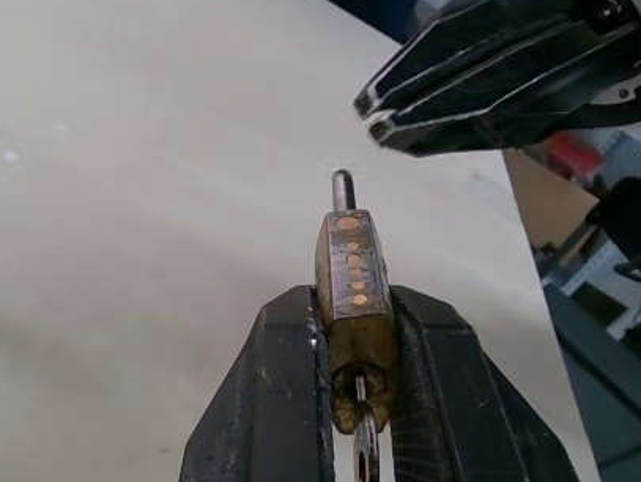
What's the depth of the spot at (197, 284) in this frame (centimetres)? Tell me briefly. Maybe 23.2 cm.
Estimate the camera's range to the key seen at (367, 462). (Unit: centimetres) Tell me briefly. Close to 8.4 cm.
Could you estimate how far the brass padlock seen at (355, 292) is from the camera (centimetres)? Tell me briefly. Approximately 8.9 cm.
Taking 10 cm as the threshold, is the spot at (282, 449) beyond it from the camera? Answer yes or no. no
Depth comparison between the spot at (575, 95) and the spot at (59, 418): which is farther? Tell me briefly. The spot at (59, 418), I'd say.
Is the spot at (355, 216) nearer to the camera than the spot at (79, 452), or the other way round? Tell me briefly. The spot at (355, 216) is nearer.
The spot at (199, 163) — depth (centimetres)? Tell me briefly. It's about 29.6 cm away.
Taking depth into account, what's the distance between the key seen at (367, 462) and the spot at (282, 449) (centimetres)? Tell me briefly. Just about 2.6 cm.
